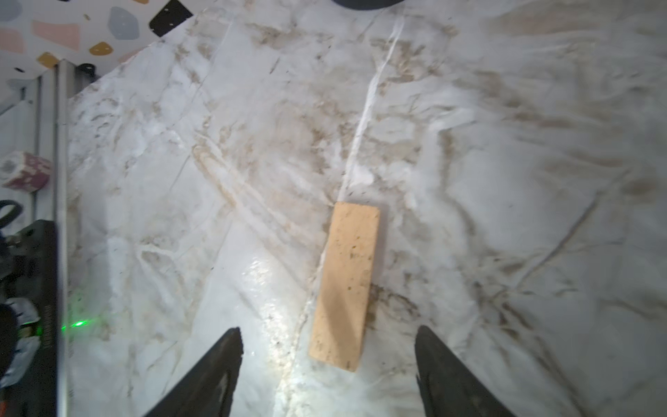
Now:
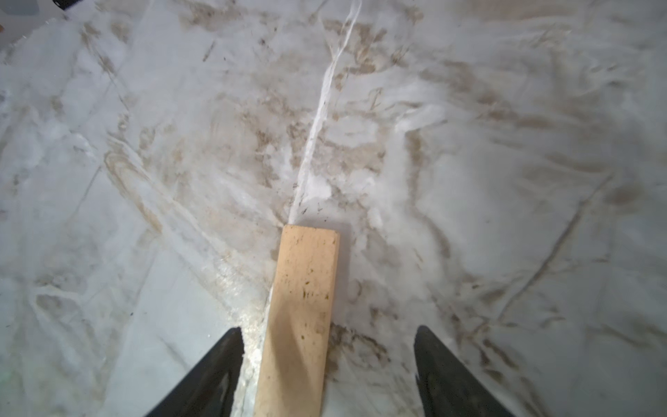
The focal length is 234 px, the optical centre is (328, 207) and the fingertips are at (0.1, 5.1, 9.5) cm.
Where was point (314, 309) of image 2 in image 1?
[359, 267]
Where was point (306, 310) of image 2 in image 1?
[353, 267]
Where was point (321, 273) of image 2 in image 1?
[366, 240]
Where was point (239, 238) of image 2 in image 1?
[297, 214]
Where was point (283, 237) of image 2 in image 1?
[334, 211]
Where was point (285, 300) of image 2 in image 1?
[335, 260]
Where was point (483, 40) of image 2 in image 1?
[512, 52]
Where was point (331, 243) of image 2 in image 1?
[374, 217]
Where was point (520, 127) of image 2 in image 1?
[544, 127]
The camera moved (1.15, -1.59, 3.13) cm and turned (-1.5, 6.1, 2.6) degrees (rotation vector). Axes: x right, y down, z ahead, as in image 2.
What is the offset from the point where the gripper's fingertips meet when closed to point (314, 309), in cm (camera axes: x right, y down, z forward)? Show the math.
Same point in image 1: (359, 267)
Lens distortion: small
Corrected for the turn = (359, 267) rotated by (1.5, -6.1, -2.6) degrees = (336, 259)
Shift in y = 259 − 309 = -50 px
Pixels from centre = 259 − 207 = 52 px
Depth = (focal length × move down − pixels from centre × move ahead) / shift = (234 × (-1.59) − 52 × 3.13) / (-50) = (-372.06 − 162.76) / (-50) = -534.82 / (-50) = 10.7 cm
Right of the camera ≈ -0.7 cm
Down from the camera ≈ 4.4 cm
From the fingertips = (right, down, depth) − fingertips = (-0.7, 4.4, 10.7) − (0.1, 5.1, 9.5) = (-0.8, -0.7, 1.2) cm
Between the fingers? maybe
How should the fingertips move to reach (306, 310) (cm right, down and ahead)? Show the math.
Same point in image 1: (353, 267)
Lens distortion: small
Corrected for the turn = (353, 267) rotated by (1.5, -6.1, -2.6) degrees = (330, 260)
Shift in y = 260 − 310 = -50 px
Pixels from centre = 260 − 207 = 53 px
Depth = (focal length × move down − pixels from centre × move ahead) / shift = (234 × (-1.59) − 53 × 3.13) / (-50) = (-372.06 − 165.89) / (-50) = -537.95 / (-50) = 10.8 cm
Right of the camera ≈ -1.0 cm
Down from the camera ≈ 4.4 cm
From the fingertips = (right, down, depth) − fingertips = (-1.0, 4.4, 10.8) − (0.1, 5.1, 9.5) = (-1.1, -0.7, 1.3) cm
Between the fingers? maybe
